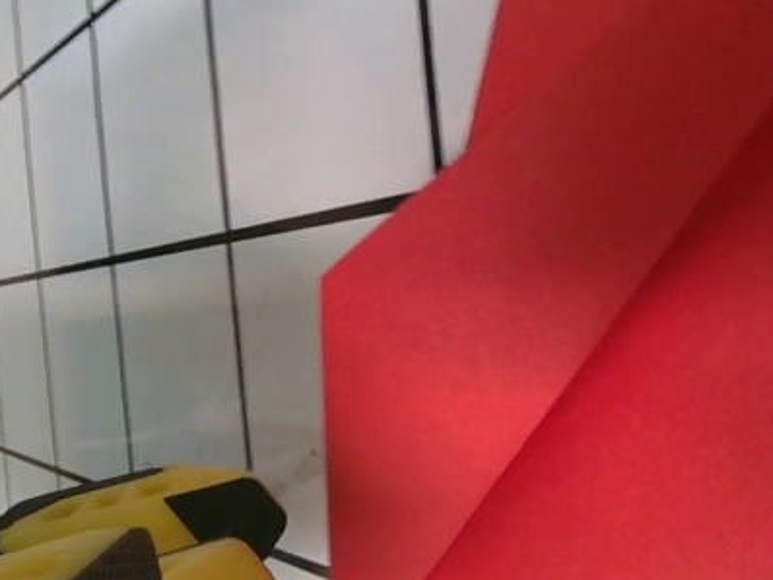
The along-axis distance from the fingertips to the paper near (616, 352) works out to 2.0 inches.
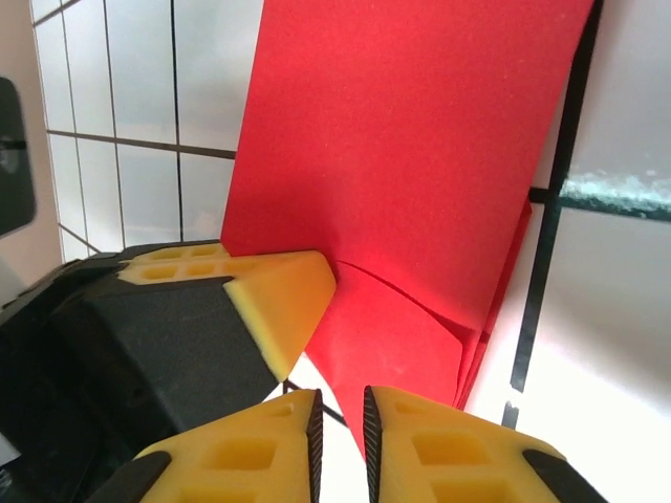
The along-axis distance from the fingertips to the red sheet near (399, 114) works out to 2.2 inches.
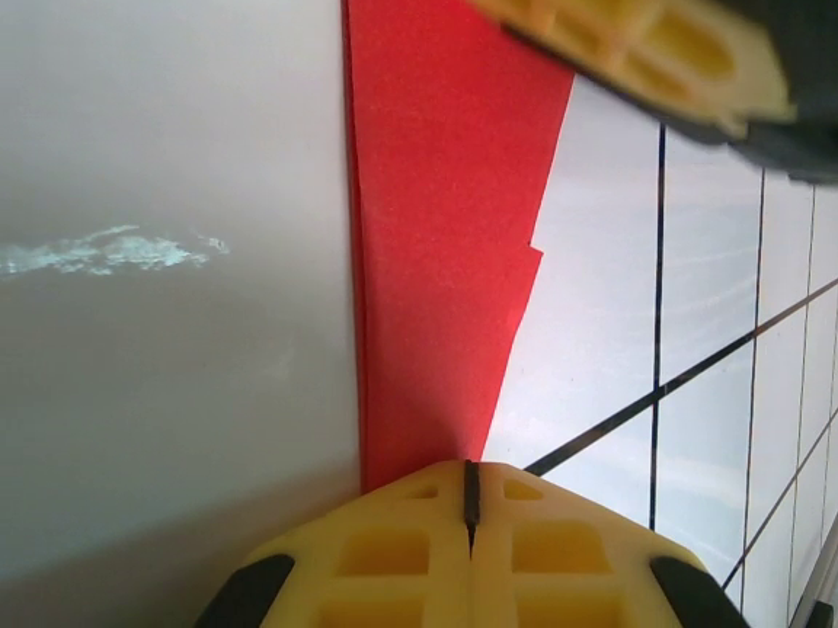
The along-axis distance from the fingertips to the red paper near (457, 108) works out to 1.1 inches.
